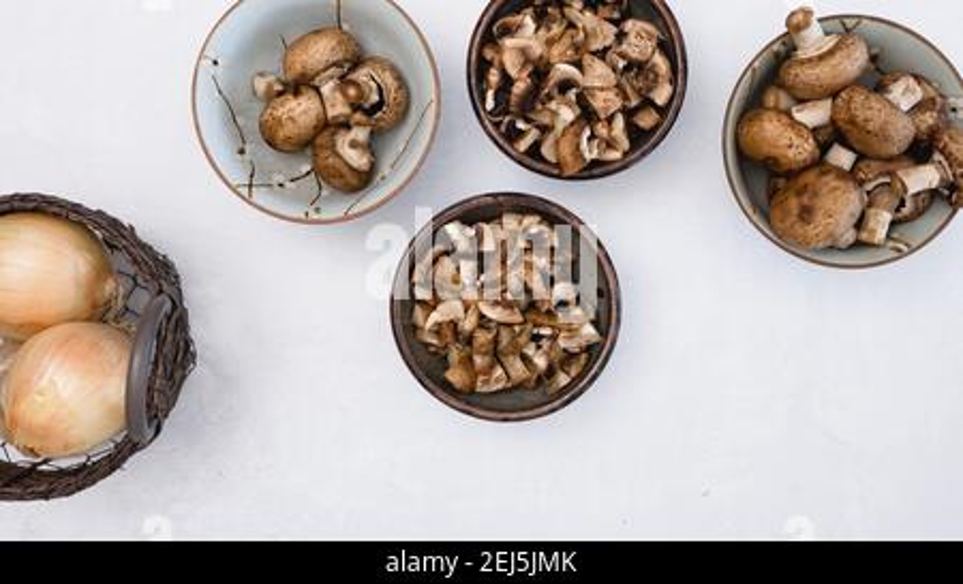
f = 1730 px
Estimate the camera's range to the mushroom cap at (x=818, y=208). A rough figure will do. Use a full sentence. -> In this image, the depth of the mushroom cap at (x=818, y=208) is roughly 1.02 m.
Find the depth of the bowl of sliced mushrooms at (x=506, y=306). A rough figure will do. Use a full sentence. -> From the viewpoint of this photo, the bowl of sliced mushrooms at (x=506, y=306) is 1.06 m away.
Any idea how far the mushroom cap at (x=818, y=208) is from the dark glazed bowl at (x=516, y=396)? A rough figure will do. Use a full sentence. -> The distance of the mushroom cap at (x=818, y=208) from the dark glazed bowl at (x=516, y=396) is about 0.22 m.
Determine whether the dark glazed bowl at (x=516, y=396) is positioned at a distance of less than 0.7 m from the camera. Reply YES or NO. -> NO.
